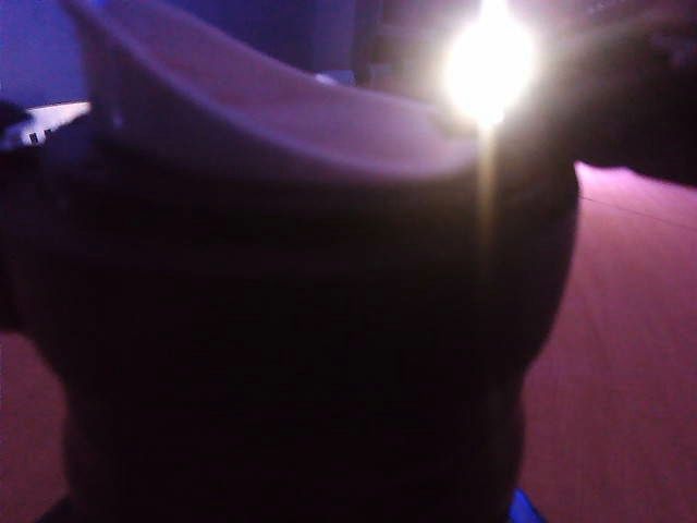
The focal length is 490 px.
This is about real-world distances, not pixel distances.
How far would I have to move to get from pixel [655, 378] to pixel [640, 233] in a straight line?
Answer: 42.1 cm
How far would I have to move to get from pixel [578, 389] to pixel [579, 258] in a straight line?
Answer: 29.3 cm
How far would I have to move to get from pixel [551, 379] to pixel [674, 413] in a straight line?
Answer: 8.4 cm
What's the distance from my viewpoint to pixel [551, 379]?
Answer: 37.9 cm
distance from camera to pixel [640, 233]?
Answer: 74.4 cm
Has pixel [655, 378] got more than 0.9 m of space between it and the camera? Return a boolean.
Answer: false
